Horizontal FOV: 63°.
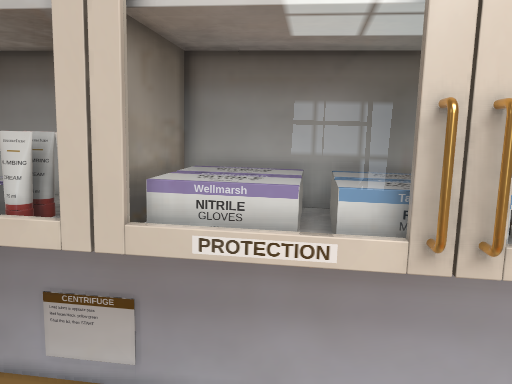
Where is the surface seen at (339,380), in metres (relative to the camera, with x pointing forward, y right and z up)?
(0.845, 0.169, -0.382)

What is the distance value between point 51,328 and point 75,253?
18.3 cm

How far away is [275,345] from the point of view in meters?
0.854

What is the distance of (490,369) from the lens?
0.799m

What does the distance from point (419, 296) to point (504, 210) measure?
0.439m

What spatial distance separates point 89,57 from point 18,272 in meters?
0.635

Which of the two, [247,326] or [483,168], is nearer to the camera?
[483,168]

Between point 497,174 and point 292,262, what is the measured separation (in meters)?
0.238

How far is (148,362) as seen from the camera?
2.952ft

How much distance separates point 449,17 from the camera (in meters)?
0.424

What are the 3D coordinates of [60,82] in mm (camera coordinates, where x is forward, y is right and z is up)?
(492, -231, 129)

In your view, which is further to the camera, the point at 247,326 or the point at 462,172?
the point at 247,326

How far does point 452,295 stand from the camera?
0.790 meters

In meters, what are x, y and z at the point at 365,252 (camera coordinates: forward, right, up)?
(0.469, 0.123, -0.068)

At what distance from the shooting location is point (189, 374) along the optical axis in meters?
0.890

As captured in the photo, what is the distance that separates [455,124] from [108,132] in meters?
0.377

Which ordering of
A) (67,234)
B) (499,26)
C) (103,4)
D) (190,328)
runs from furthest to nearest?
(190,328) → (67,234) → (103,4) → (499,26)

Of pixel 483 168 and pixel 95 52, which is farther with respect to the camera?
pixel 95 52

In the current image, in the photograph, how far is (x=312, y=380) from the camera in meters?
0.853

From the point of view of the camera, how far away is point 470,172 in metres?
0.442

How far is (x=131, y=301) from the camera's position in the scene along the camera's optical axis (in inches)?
34.64

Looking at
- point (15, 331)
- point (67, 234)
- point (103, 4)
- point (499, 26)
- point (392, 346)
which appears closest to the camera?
point (499, 26)

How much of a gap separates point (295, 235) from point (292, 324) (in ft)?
1.394
